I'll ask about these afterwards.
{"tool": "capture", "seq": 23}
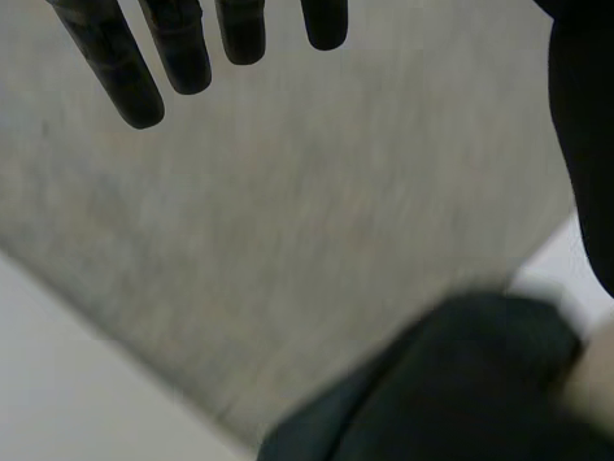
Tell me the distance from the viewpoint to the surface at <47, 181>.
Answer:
53.1 cm.
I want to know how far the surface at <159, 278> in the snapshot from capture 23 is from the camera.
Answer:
55.0 cm.
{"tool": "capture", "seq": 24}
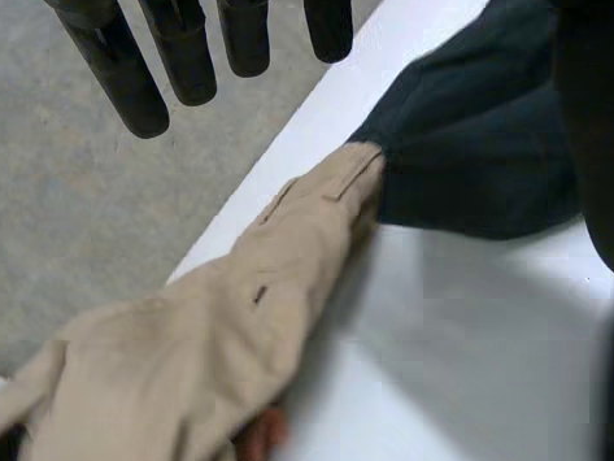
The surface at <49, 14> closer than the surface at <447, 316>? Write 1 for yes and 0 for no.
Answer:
0
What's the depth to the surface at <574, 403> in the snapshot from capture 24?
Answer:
19.7 cm.
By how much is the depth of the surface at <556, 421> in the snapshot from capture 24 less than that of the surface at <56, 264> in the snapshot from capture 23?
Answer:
34.4 cm.
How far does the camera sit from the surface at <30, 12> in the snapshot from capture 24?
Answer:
55.8 cm.
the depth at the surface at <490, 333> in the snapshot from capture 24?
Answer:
24.5 cm.
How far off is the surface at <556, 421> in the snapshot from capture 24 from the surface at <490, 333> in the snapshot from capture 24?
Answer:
5.5 cm.
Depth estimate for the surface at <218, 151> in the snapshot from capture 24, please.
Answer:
66.7 cm.
